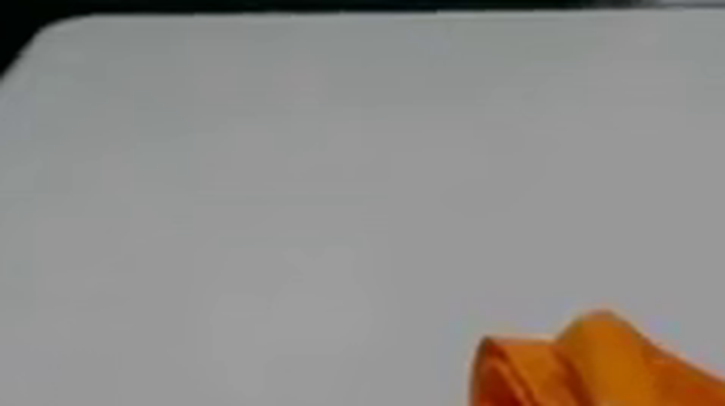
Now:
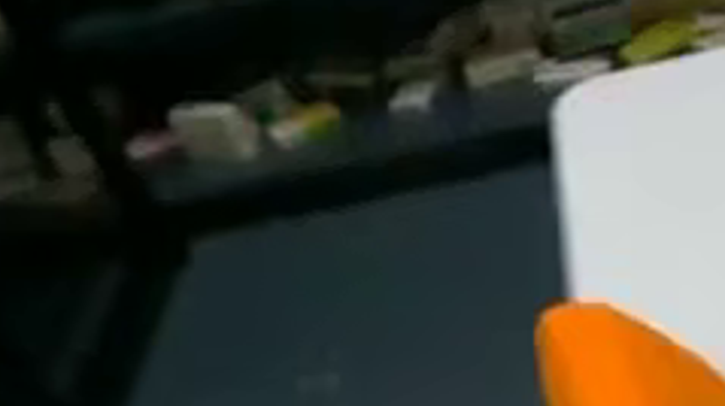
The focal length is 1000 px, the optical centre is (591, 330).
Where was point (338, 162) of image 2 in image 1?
hidden
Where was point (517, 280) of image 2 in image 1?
hidden
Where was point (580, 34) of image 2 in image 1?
hidden
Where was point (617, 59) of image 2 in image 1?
hidden
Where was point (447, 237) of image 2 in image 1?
hidden
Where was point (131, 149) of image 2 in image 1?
out of view
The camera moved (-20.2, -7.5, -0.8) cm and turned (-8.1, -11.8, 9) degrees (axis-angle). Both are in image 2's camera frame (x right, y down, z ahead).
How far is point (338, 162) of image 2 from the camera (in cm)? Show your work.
Match in image 1: hidden, so can't triangulate
Estimated depth ≈ 184.6 cm
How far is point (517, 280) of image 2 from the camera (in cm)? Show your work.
Match in image 1: hidden, so can't triangulate
Estimated depth ≈ 174.2 cm
